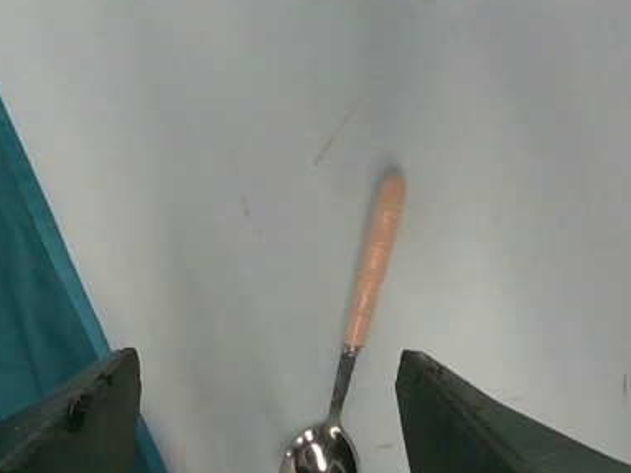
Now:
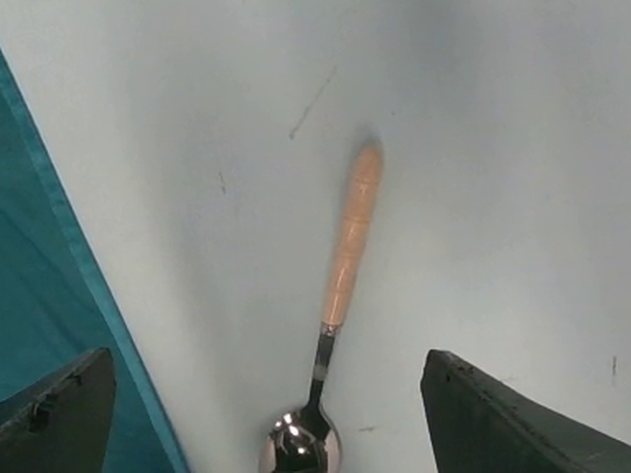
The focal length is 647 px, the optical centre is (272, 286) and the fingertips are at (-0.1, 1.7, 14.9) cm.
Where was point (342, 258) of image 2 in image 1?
[364, 282]
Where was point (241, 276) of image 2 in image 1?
[262, 296]
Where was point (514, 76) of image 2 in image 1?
[531, 111]
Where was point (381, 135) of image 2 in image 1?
[404, 165]
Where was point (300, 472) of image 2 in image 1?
out of view
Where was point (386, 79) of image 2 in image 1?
[409, 112]
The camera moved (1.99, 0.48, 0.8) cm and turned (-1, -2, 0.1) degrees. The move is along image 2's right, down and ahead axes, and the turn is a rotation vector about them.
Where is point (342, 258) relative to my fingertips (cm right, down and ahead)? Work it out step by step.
In image 1: (364, 282)
Lens distortion: small
Without the rotation = (364, 282) rotated by (1, 2, -0.1) degrees = (387, 270)
Shift in x = 387 - 342 = 45 px
Pixels from centre = 387 - 272 = 115 px
Depth = (focal length × move right - pixels from centre × move ahead) / shift = (647 × 1.99 - 115 × 0.8) / 45 = (1287.53 - 92) / 45 = 1195.53 / 45 = 26.6 cm
Right of the camera = (x - centre x) × depth / focal length = (342 - 272) × 26.6 / 647 = 2.9 cm
Down from the camera = (y - centre y) × depth / focal length = (258 - 286) × 26.6 / 647 = -1.2 cm
From the fingertips = (right, down, depth) - fingertips = (2.9, -1.2, 26.6) - (-0.1, 1.7, 14.9) = (3.0, -2.9, 11.7) cm
Is that point where the fingertips would close? no
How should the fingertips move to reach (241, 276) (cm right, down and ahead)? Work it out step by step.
In image 1: (262, 296)
Lens distortion: small
Without the rotation = (262, 296) rotated by (1, 2, -0.1) degrees = (285, 285)
Shift in x = 285 - 241 = 44 px
Pixels from centre = 285 - 272 = 13 px
Depth = (focal length × move right - pixels from centre × move ahead) / shift = (647 × 1.99 - 13 × 0.8) / 44 = (1287.53 - 10.4) / 44 = 1277.13 / 44 = 29.0 cm
Right of the camera = (x - centre x) × depth / focal length = (241 - 272) × 29.0 / 647 = -1.4 cm
Down from the camera = (y - centre y) × depth / focal length = (276 - 286) × 29.0 / 647 = -0.4 cm
From the fingertips = (right, down, depth) - fingertips = (-1.4, -0.4, 29.0) - (-0.1, 1.7, 14.9) = (-1.3, -2.1, 14.1) cm
Is that point where the fingertips would close? no
